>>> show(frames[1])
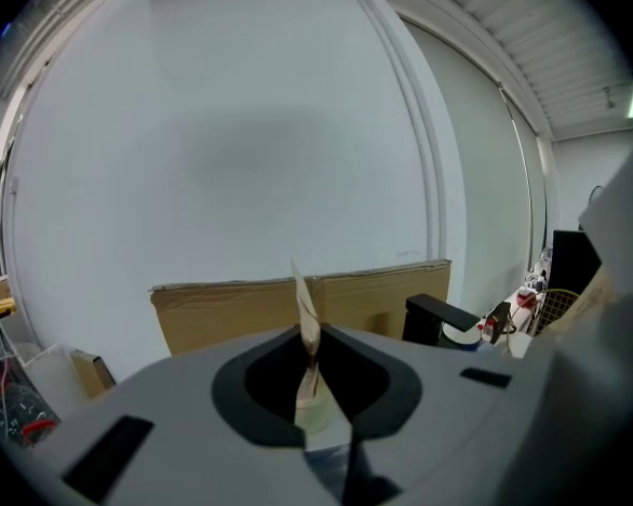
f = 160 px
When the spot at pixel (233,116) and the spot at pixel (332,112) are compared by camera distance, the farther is the spot at pixel (332,112).
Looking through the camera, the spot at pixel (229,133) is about 22.6 cm away.
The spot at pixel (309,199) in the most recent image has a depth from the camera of 27.3 cm.
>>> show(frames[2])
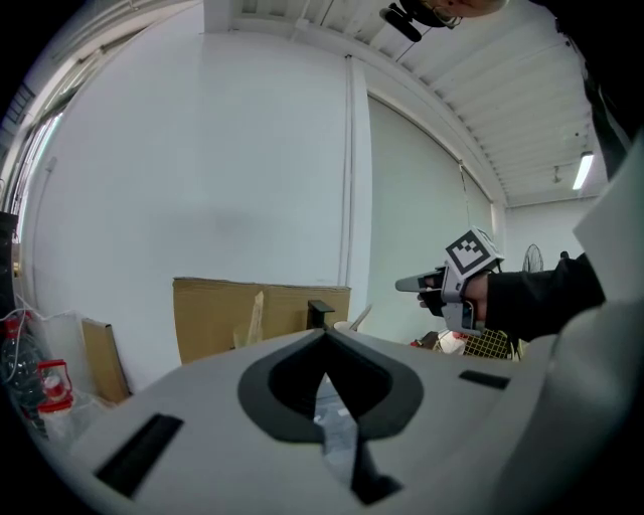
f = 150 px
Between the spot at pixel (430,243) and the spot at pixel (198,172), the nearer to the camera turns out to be the spot at pixel (198,172).
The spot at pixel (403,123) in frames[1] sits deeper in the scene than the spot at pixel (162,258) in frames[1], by 6.1 cm.
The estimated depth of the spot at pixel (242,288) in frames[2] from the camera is 44.0 cm.
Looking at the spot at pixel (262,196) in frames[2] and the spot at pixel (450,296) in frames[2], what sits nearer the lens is the spot at pixel (450,296) in frames[2].
